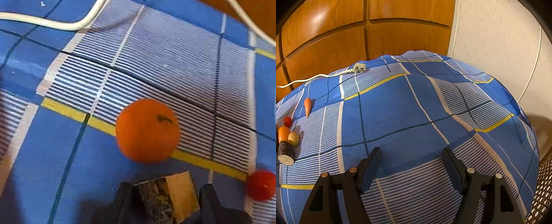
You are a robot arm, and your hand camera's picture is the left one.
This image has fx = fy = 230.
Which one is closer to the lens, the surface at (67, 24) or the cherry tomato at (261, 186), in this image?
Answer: The cherry tomato at (261, 186)
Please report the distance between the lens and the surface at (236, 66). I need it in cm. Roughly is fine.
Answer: Roughly 22 cm
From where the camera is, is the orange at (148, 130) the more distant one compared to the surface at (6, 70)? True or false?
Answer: False
